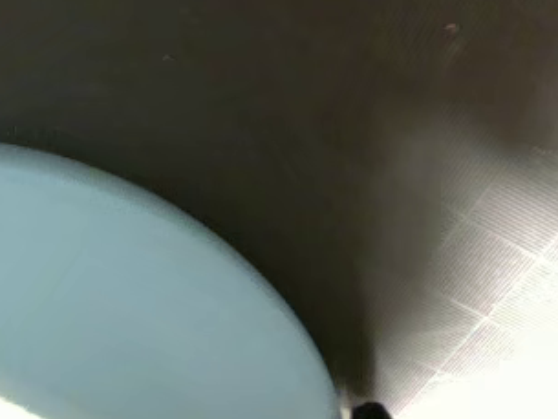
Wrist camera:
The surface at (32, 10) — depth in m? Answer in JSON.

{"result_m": 0.073}

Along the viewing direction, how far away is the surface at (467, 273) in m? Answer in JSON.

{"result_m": 0.082}

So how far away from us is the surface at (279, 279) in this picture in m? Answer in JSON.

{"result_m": 0.087}

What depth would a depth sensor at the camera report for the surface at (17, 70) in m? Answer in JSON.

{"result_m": 0.077}

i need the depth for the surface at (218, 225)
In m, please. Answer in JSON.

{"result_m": 0.084}

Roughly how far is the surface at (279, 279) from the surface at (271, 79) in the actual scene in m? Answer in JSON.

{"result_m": 0.030}

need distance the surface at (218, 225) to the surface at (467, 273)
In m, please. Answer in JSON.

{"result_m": 0.036}

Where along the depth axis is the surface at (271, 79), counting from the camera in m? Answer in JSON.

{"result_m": 0.073}

